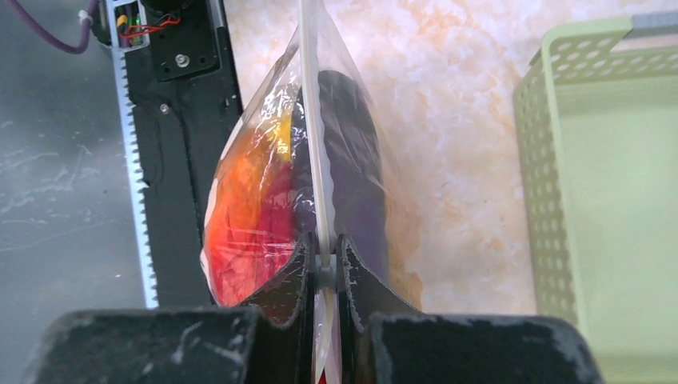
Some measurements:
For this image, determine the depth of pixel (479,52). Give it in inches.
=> About 13.5 inches
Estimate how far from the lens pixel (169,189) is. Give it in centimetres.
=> About 35.1 centimetres
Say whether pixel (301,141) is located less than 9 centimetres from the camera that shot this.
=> No
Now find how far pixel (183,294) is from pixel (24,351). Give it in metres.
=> About 0.177 metres
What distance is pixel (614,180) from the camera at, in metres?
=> About 0.314 metres
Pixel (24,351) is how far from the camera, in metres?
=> About 0.346 metres
